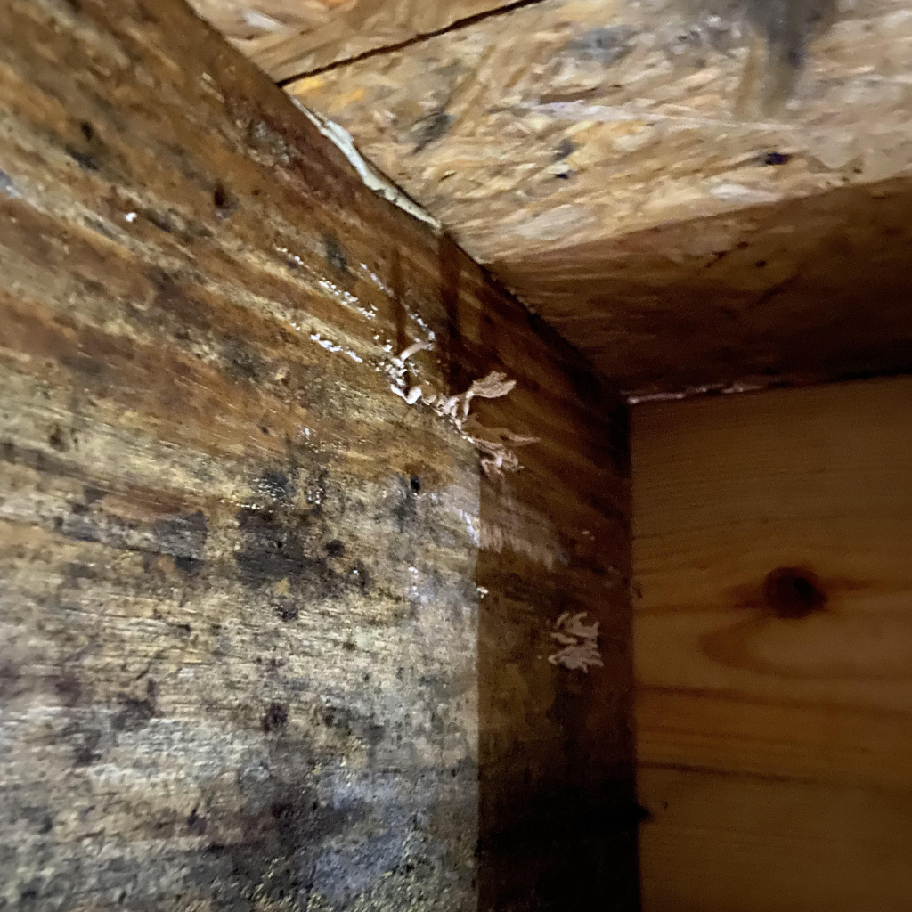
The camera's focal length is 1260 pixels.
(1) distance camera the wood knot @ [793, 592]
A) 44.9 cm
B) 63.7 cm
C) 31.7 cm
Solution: A) 44.9 cm
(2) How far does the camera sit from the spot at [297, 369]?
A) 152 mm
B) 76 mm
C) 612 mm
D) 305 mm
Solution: D) 305 mm
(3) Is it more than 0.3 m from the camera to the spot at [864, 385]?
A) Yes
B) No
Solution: A) Yes
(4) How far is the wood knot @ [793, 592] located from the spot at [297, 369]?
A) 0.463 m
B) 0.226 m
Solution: B) 0.226 m
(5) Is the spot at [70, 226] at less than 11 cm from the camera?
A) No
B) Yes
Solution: A) No
